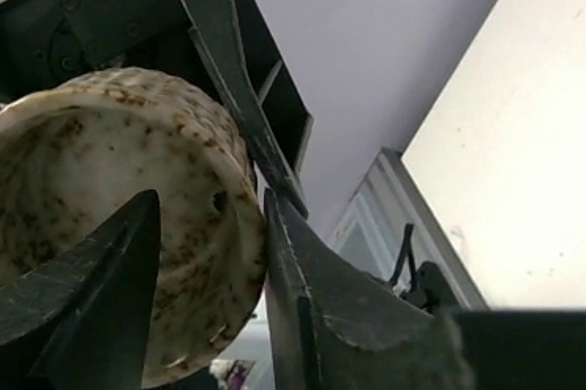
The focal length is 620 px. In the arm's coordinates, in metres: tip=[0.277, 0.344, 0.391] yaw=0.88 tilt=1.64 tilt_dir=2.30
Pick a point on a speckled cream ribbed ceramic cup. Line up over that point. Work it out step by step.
Speckled cream ribbed ceramic cup: at (67, 153)
Spot straight below the gripper: (210, 205)
Gap right in the image ≈ -0.015 m
Gap up in the image ≈ 0.018 m
Image right, in the arm's axes = (cos(yaw), sin(yaw)) = (cos(0.88), sin(0.88)) = (0.637, 0.771)
Image up, in the arm's axes = (-sin(yaw), cos(yaw)) = (-0.771, 0.637)
Move = gap right × image right + gap up × image up = -0.015 × (0.637, 0.771) + 0.018 × (-0.771, 0.637) = (-0.023, 0.000) m
Target = tip + move = (0.277, 0.344) + (-0.023, 0.000) = (0.254, 0.344) m
Length of the move = √((-0.023)² + 0.000²) = 0.023 m
Lined up already (within 0.02 m)? 0.023 ≥ 0.02, so no
